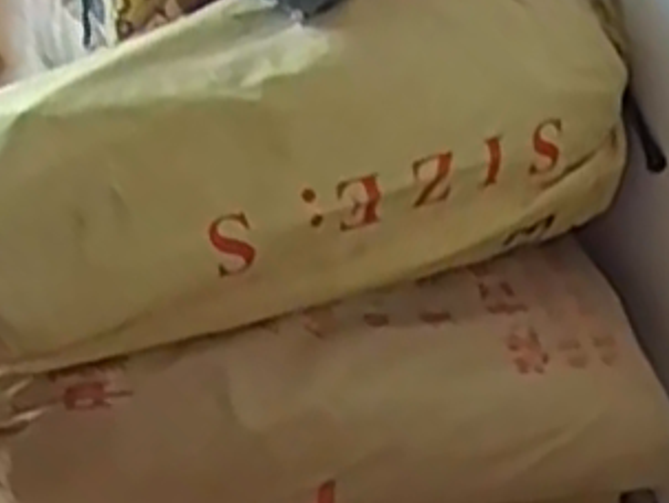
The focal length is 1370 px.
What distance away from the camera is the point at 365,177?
1.10 m

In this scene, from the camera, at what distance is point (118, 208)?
1003 millimetres

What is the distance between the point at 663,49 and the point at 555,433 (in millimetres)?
373

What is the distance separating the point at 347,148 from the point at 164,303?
0.19m

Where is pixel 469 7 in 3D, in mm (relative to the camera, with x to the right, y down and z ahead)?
(116, -209, 1203)

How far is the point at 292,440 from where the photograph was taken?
1.14 metres

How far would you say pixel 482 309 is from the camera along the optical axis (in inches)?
50.02

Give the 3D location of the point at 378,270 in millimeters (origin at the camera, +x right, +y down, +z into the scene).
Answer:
(37, 16, 1165)

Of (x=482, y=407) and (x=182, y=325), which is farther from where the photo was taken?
(x=482, y=407)

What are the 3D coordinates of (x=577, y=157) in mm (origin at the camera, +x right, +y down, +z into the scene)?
(215, -83, 1230)

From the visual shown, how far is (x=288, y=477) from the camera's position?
3.731ft

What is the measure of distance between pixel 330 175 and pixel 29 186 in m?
0.24

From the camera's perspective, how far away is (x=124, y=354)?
105.9cm

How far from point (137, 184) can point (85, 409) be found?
0.615 feet

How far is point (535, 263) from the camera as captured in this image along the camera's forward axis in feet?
4.35

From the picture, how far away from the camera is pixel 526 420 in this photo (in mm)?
1210

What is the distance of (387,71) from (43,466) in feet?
1.40

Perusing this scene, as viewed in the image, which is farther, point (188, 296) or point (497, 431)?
point (497, 431)

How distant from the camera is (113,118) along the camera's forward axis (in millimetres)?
1053

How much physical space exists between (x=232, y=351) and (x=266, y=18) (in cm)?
32.1

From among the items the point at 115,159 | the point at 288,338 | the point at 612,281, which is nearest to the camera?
the point at 115,159

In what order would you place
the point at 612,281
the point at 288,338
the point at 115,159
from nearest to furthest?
the point at 115,159 < the point at 288,338 < the point at 612,281

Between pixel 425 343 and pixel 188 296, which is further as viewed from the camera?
pixel 425 343
